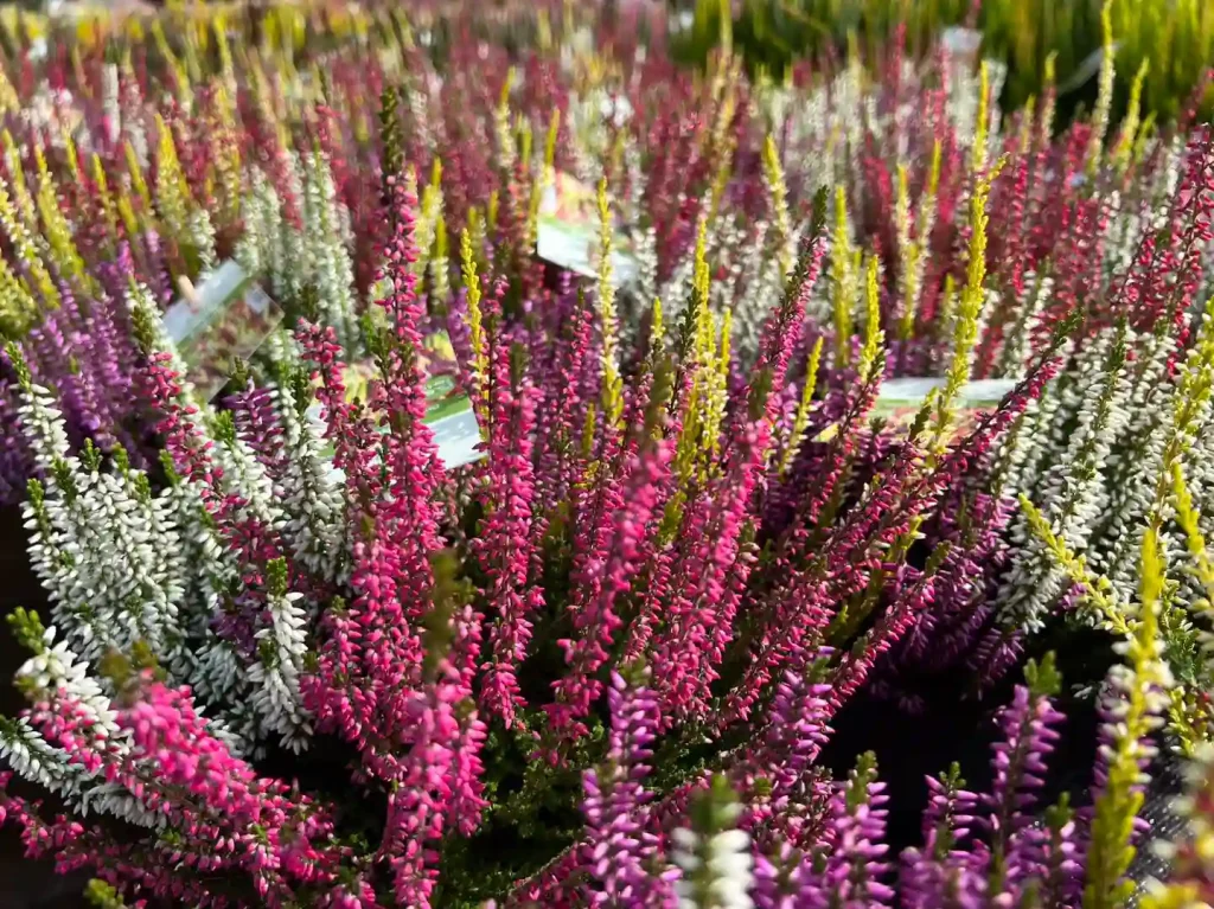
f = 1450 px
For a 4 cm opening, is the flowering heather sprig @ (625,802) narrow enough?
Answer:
Yes.
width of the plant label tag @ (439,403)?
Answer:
The plant label tag @ (439,403) is approximately 6.2 cm in width.
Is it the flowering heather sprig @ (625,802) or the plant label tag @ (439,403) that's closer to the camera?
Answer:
Of the flowering heather sprig @ (625,802) and the plant label tag @ (439,403), the camera is closer to the flowering heather sprig.
